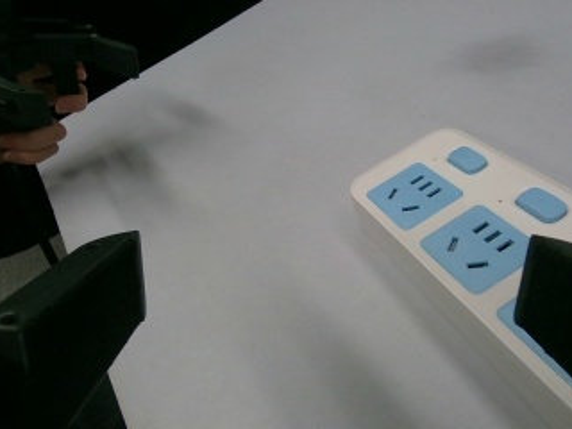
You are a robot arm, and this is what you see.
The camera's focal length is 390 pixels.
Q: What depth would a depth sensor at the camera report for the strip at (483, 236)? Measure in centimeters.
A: 16.0 cm
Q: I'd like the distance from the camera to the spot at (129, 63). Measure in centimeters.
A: 32.3 cm
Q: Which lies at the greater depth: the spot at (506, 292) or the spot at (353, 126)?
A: The spot at (353, 126)
